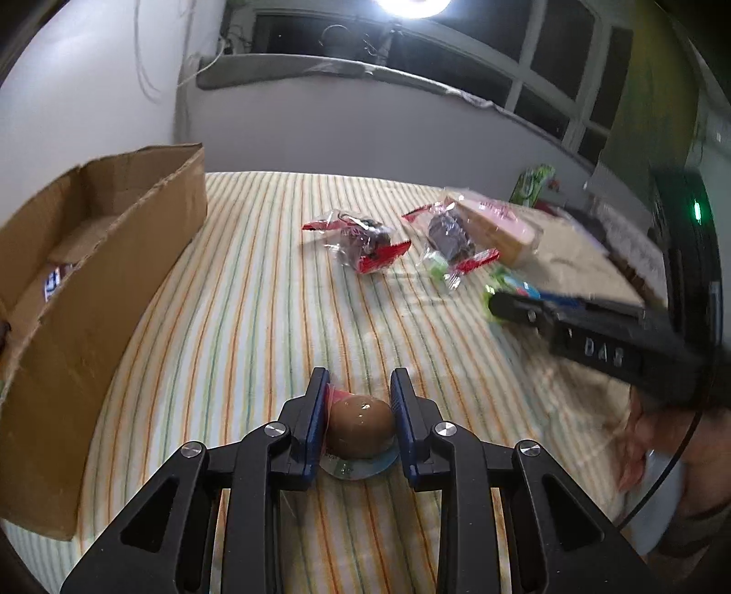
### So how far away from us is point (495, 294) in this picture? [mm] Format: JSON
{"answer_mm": 169}

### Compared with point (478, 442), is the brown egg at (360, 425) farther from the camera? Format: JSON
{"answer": true}

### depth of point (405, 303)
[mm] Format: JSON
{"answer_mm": 177}

